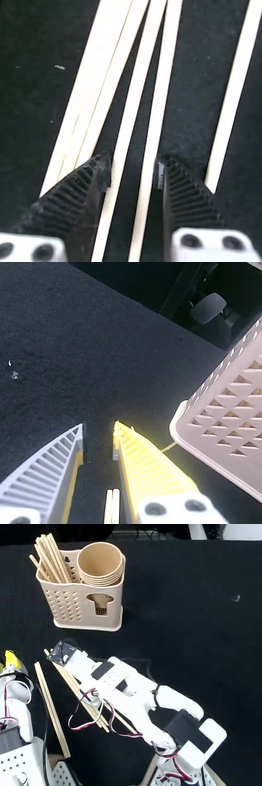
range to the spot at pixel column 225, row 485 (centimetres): 25.5
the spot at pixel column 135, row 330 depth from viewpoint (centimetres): 37.2
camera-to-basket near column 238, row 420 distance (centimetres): 21.9
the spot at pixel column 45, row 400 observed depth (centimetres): 23.2
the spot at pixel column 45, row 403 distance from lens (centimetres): 23.1
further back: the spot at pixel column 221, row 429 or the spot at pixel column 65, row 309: spot at pixel column 65, row 309
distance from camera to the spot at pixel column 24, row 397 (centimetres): 22.5
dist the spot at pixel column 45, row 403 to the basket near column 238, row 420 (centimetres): 17.3
